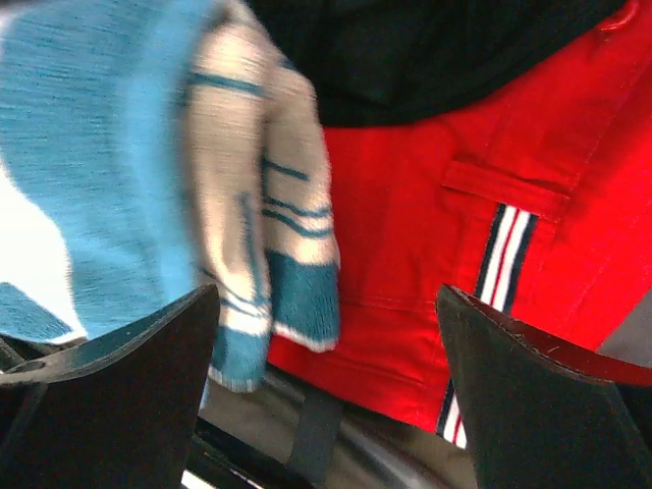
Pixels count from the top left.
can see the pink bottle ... no
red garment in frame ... yes
